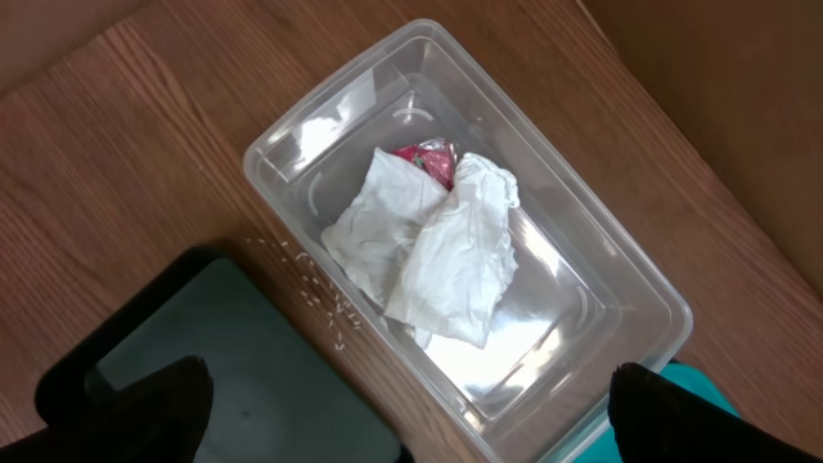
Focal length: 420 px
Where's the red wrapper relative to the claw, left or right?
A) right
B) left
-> A
